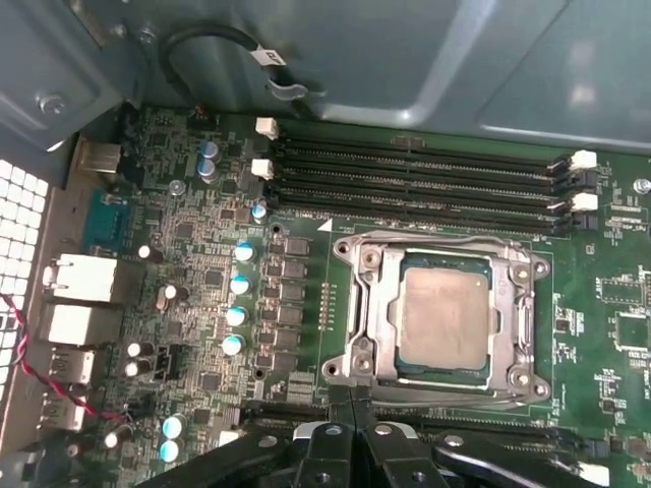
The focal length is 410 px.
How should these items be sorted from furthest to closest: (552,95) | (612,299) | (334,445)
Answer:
(612,299)
(552,95)
(334,445)

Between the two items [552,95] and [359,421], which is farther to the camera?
[552,95]

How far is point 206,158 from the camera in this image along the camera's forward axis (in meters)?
0.19

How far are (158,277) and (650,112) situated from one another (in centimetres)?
22.7

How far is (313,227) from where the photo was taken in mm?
191

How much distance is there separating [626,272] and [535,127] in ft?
0.27

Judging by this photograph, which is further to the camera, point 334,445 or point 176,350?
point 176,350

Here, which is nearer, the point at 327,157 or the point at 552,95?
the point at 552,95

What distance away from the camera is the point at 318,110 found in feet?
0.65

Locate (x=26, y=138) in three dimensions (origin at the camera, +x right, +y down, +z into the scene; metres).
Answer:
(-0.101, -0.038, 0.137)

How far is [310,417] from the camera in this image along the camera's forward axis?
172 mm

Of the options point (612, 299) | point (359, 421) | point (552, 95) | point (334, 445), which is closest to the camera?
point (334, 445)

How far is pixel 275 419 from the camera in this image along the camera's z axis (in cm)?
17.2

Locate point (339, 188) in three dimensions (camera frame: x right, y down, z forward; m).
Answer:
(0.008, -0.028, 0.192)

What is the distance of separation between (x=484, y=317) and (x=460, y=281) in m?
0.02

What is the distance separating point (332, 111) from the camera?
0.651 ft

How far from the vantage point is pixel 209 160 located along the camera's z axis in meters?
0.19

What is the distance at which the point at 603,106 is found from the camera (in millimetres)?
169

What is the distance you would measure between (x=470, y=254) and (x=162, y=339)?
145mm

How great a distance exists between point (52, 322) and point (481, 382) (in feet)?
0.58

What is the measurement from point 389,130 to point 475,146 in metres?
0.04

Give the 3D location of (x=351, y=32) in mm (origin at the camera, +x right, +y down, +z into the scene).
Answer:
(10, -78, 145)

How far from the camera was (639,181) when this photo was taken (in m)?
0.20
